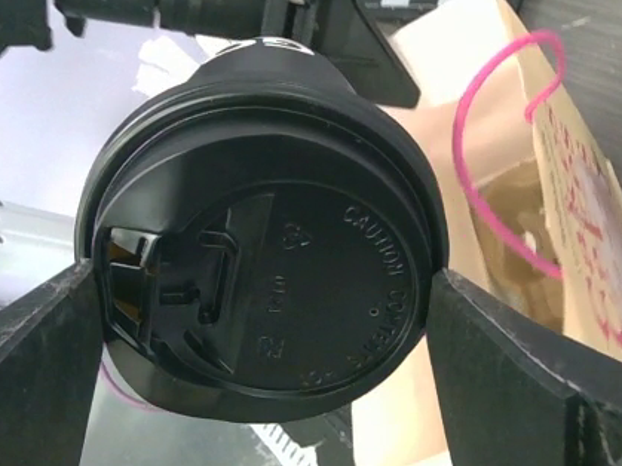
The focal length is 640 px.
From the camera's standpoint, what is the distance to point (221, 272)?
140 millimetres

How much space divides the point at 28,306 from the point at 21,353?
0.017 metres

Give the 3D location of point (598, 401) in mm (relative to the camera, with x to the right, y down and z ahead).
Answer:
(31, 18, 72)

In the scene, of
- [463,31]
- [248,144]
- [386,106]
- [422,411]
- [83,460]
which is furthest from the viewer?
[83,460]

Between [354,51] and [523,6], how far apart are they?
336 millimetres

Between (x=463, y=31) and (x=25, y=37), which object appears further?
(x=463, y=31)

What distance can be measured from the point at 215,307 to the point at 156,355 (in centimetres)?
1.9

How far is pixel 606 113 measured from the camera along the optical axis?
0.551 meters

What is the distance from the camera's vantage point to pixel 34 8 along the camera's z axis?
0.300 m

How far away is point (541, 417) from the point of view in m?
0.085

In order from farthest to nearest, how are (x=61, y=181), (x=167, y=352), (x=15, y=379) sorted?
(x=61, y=181), (x=167, y=352), (x=15, y=379)

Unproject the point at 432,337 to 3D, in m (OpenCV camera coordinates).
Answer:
(0.026, 0.022, 0.140)

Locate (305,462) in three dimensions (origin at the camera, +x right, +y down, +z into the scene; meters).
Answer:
(-0.007, 0.225, 0.647)

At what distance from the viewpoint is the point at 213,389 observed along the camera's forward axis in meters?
0.154

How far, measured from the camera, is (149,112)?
130mm

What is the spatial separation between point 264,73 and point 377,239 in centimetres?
4.3

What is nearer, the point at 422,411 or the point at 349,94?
the point at 349,94

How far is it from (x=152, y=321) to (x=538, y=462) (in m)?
0.087

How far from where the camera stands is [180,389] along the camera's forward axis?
0.500 feet

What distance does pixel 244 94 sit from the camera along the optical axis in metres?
0.129

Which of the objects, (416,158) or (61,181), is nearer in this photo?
(416,158)

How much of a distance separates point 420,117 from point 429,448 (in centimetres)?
19.5

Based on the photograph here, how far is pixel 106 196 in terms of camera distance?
13.2 cm
